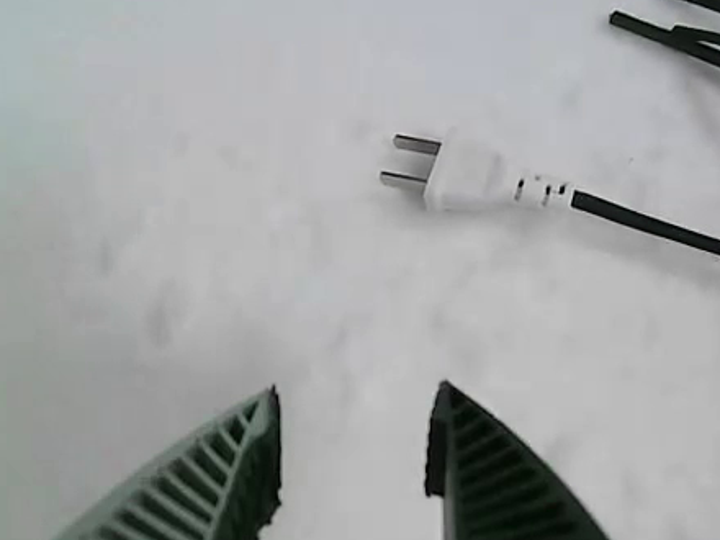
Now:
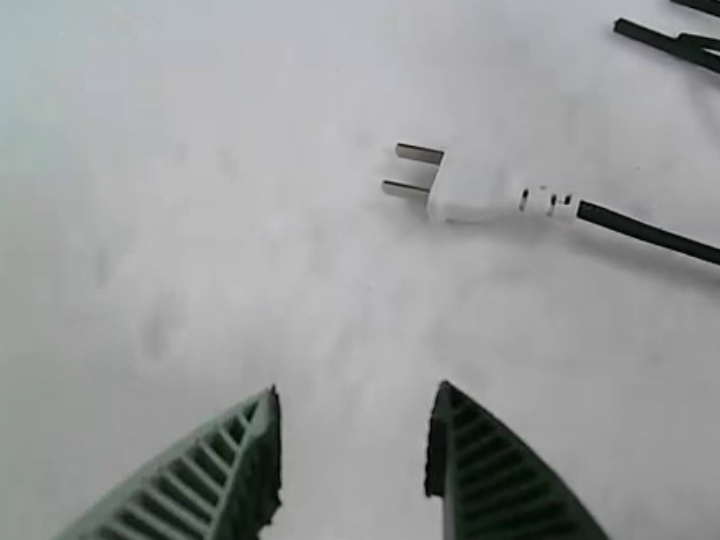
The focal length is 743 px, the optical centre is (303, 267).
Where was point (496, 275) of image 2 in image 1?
[493, 265]
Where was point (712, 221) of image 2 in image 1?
[704, 211]
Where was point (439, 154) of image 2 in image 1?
[436, 145]
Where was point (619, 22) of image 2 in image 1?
[614, 14]
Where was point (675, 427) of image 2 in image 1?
[667, 413]
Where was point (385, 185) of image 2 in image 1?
[383, 176]
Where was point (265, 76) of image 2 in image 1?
[264, 68]
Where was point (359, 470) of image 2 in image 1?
[360, 457]
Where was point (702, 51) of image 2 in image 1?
[695, 43]
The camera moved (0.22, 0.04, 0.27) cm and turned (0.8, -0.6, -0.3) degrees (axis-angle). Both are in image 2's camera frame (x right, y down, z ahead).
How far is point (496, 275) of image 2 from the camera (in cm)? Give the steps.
In image 1: (493, 265)
Lens distortion: small
Without the rotation = (493, 265) rotated by (-0.8, 0.6, 0.3) degrees = (501, 276)
Shift in x = 501 - 496 = 5 px, too small to triangulate
Depth by eye ≈ 18.1 cm
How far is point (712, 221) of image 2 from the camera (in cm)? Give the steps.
In image 1: (704, 211)
Lens distortion: small
Without the rotation = (704, 211) rotated by (-0.8, 0.6, 0.3) degrees = (714, 223)
Shift in x = 714 - 712 = 2 px, too small to triangulate
Depth by eye ≈ 18.1 cm
